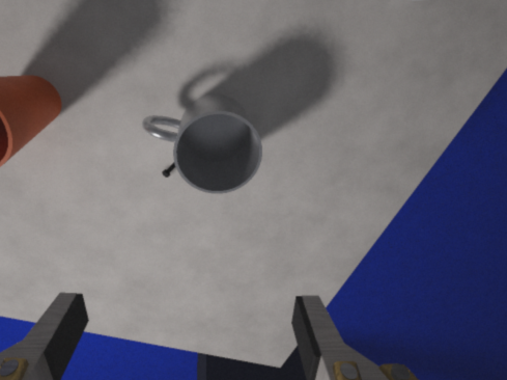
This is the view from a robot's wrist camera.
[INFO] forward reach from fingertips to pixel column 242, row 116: 17.2 cm
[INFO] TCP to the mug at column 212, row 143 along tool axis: 24.6 cm
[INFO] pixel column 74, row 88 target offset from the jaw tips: left: 14.8 cm / up: 5.5 cm / forward: 24.1 cm
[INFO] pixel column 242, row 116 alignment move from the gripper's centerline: right: 3.3 cm / up: 3.9 cm
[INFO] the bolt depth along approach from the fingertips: 24.2 cm
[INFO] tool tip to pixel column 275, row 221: 30.4 cm
